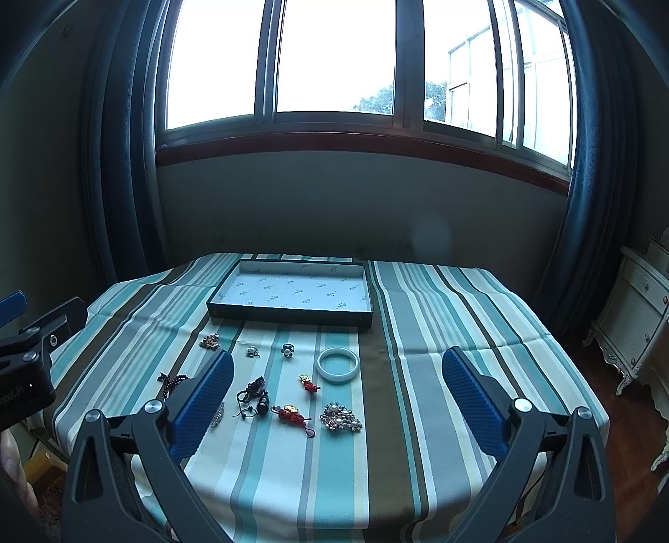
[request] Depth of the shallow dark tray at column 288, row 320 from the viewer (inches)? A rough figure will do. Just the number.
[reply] 19
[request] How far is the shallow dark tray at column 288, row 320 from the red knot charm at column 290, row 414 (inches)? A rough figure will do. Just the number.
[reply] 8
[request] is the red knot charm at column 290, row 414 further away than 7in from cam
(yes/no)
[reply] Yes.
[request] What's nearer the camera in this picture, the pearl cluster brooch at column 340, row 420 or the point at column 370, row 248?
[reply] pearl cluster brooch at column 340, row 420
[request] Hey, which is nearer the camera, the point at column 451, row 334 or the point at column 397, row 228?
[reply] point at column 451, row 334
